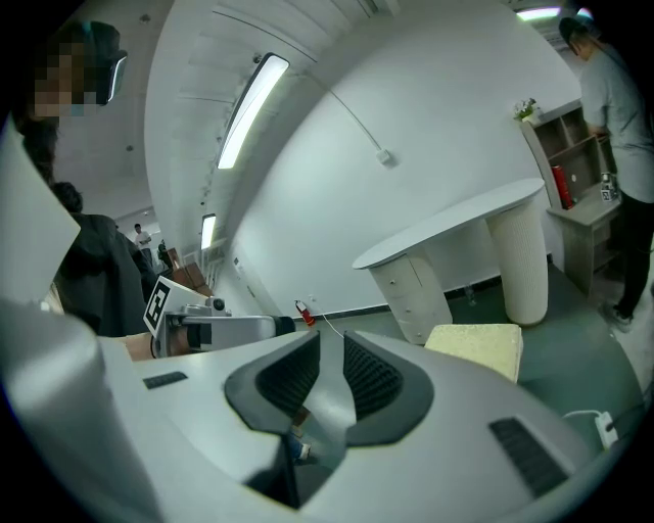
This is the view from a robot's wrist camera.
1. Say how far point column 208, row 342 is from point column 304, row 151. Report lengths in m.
1.74
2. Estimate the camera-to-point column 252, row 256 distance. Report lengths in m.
2.85
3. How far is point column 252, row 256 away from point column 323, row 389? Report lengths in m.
2.61
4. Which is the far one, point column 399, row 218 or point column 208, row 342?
point column 399, row 218
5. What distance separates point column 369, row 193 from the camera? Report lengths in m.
1.20
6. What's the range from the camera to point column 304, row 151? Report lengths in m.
1.38
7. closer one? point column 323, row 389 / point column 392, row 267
point column 392, row 267
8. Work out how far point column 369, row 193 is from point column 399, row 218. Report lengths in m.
0.32
